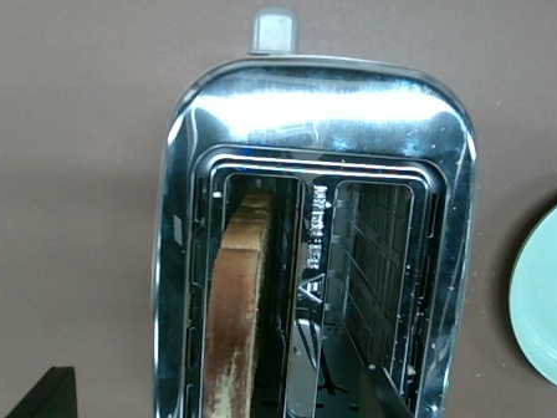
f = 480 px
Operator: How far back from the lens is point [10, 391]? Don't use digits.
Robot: Forty-three centimetres.
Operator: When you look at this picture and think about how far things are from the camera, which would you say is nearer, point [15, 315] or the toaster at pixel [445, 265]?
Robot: The toaster at pixel [445, 265].
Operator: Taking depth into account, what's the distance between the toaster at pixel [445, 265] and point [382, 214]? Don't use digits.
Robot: Five centimetres.
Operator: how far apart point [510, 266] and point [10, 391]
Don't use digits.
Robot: Forty-seven centimetres.
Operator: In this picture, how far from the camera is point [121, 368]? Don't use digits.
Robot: Forty-three centimetres.
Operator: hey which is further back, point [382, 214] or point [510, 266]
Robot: Point [510, 266].
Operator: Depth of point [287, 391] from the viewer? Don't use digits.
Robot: Twenty-five centimetres.
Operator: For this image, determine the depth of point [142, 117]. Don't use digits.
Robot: Thirty-nine centimetres.
